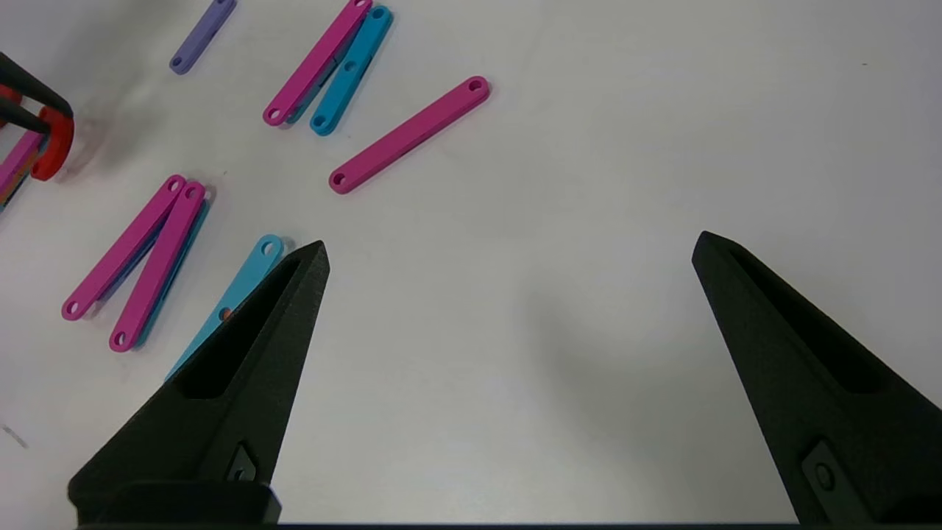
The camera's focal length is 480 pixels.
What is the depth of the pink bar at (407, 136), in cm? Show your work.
Actual span ≈ 12.8 cm
Edges: (332, 188), (487, 82)
Span in the image = √((487 − 332)² + (188 − 82)²) = 188 px
Distance = focal length × actual span ÷ span in the image = 480 × 12.8 ÷ 188 = 32.7 cm
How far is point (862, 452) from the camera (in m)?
0.069
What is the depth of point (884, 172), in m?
0.250
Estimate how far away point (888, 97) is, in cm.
26.4
